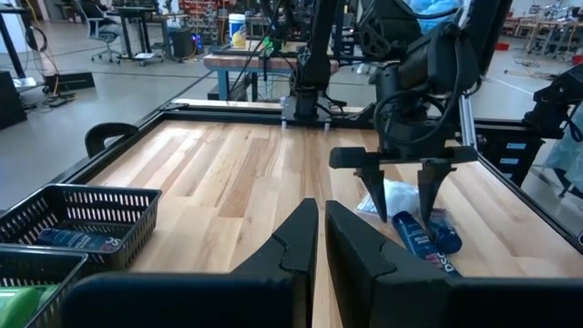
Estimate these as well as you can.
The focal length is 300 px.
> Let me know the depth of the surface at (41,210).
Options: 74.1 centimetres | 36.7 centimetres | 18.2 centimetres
36.7 centimetres
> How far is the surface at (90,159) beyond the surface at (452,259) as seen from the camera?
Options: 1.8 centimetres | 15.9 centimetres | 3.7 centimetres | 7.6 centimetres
15.9 centimetres
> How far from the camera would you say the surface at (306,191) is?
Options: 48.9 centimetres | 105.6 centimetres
48.9 centimetres
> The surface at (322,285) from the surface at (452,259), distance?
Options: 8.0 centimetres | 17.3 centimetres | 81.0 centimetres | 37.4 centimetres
17.3 centimetres
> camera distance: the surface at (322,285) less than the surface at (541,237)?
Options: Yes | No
Yes
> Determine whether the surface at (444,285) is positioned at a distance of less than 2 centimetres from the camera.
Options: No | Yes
No
